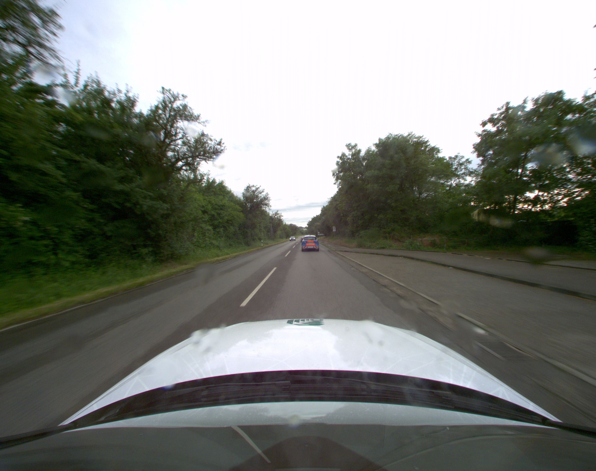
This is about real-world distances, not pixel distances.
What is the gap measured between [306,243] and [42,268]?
628 inches

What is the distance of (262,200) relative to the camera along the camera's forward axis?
33.0 meters

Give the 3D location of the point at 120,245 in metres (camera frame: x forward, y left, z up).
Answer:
(11.25, 9.16, -0.58)

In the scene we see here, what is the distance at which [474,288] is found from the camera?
5.86 m

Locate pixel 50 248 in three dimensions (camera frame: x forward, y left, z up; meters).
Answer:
(8.49, 9.60, -0.55)

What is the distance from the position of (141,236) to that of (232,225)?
19.1 m

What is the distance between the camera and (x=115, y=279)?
9275 mm

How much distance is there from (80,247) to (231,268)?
6.54m

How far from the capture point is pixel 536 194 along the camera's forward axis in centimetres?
1758

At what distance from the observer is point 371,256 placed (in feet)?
48.0

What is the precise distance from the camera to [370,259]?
43.2ft

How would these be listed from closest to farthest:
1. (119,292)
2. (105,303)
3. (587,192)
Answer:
1. (105,303)
2. (119,292)
3. (587,192)

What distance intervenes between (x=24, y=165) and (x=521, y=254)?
2468 centimetres

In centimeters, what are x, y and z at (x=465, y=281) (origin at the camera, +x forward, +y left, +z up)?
(661, -486, -139)

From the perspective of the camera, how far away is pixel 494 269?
294 inches

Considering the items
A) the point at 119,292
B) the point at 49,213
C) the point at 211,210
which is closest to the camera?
the point at 119,292

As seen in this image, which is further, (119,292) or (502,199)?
(502,199)

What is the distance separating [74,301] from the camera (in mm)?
5636

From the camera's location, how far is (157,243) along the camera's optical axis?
13526mm

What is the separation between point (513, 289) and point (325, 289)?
4.74m

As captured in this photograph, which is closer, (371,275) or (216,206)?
(371,275)

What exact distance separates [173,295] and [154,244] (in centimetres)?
913

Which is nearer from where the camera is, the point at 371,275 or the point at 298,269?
the point at 371,275
